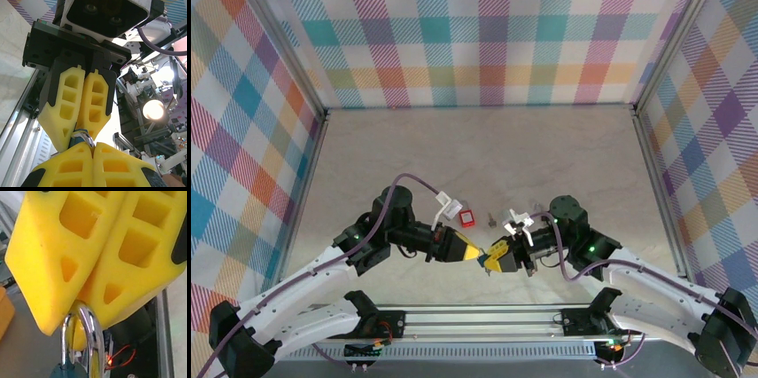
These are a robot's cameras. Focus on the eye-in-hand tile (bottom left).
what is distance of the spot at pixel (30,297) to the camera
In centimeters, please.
The depth is 9.0 centimeters.

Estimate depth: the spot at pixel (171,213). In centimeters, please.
Somewhere near 9.4 centimeters.

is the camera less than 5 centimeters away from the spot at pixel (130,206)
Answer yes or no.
no

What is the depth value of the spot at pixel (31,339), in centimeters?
I'd estimate 61.3 centimeters.

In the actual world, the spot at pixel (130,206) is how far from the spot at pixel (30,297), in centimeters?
Roughly 3.9 centimeters.

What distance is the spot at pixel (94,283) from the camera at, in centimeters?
8.4 centimeters.

